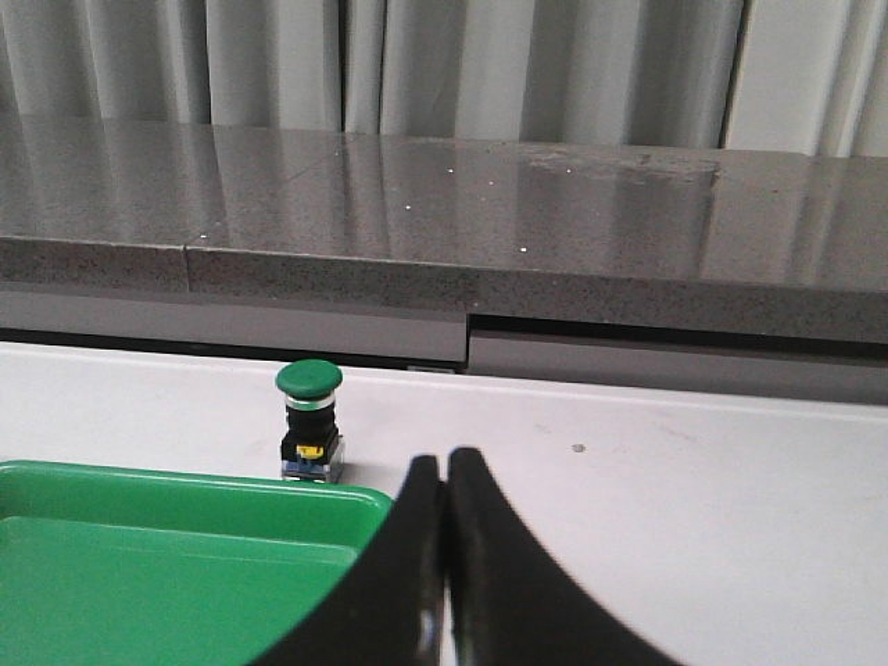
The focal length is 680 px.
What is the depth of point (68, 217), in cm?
60.2
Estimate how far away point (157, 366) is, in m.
0.56
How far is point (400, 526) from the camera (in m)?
0.09
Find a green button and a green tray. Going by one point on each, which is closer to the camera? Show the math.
Green button: at (312, 378), depth: about 39.7 cm
Green tray: at (131, 568), depth: about 35.8 cm
Depths: 35.8 < 39.7
Closer to the camera: green tray
